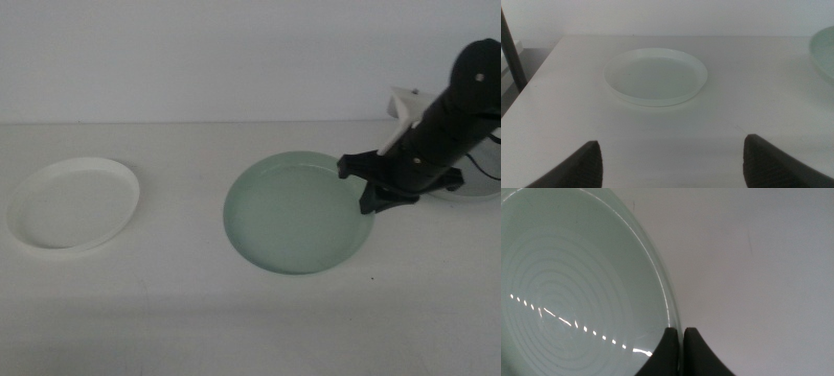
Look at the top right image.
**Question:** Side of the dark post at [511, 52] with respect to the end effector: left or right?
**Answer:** left

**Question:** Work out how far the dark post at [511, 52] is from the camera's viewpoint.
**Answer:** 37.3 cm

